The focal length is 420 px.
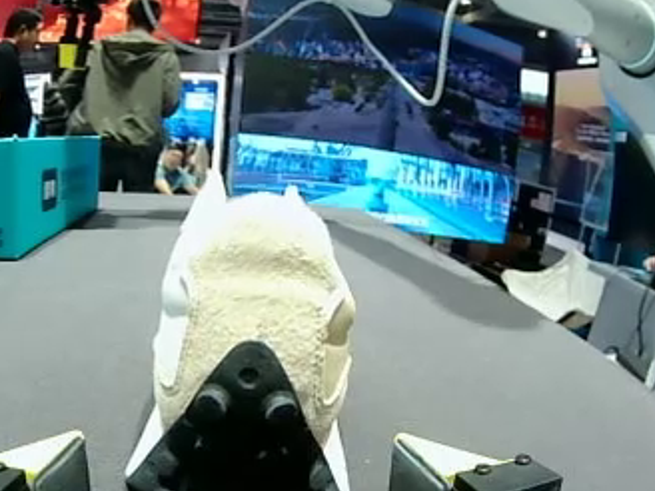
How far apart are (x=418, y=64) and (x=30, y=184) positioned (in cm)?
245.8

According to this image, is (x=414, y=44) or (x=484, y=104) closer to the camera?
(x=414, y=44)

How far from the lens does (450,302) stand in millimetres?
449

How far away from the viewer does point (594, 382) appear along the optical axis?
296 millimetres

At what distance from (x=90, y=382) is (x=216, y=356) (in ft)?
0.483

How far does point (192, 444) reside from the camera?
11.9 centimetres

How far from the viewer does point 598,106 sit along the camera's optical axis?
4117 millimetres

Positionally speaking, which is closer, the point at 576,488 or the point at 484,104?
the point at 576,488

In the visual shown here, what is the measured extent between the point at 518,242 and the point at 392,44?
2.551 m

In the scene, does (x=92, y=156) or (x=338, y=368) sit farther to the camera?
(x=92, y=156)

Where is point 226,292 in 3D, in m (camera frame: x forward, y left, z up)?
(0.117, 0.029, -0.013)

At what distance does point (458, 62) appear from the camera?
2.528 metres

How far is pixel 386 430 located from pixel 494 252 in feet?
13.146

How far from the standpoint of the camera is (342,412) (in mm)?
225

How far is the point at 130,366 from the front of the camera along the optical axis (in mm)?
234

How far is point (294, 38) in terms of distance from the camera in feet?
7.300

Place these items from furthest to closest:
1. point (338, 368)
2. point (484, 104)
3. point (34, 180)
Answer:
point (484, 104) → point (34, 180) → point (338, 368)

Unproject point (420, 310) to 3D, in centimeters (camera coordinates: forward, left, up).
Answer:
(41.3, -9.4, -6.3)

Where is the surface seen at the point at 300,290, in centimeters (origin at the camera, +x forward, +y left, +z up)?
(12.1, 0.8, -1.3)

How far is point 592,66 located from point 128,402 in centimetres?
570.4

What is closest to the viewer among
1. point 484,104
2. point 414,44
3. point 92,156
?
point 92,156

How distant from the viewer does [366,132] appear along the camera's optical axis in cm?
248.7

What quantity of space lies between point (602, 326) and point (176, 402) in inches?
50.70
